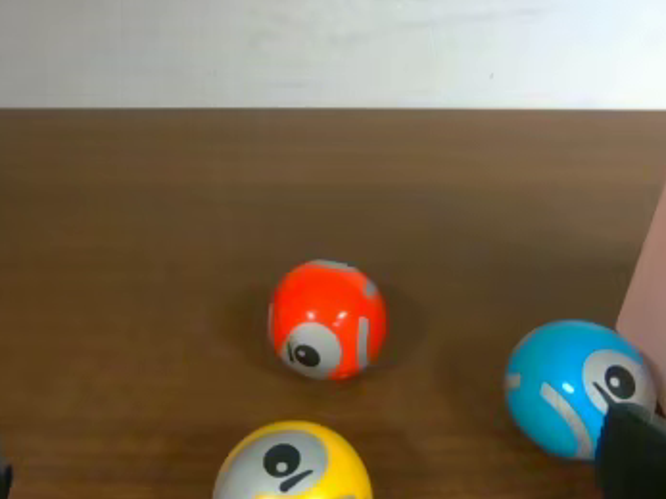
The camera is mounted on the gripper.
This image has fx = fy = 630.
The yellow ball at (294,490): lateral and vertical shift needed to align the TCP (centimeters)? Tell me briefly. Translate 0.4 cm left and 9.6 cm down.
Is the red ball at (329,308) within a radius of 9 cm around the gripper fingertips? Write 1 for yes and 0 for no. 0
would 3 cm of forward travel leave the gripper short of the yellow ball at (294,490)
Write 1 for yes and 0 for no. 1
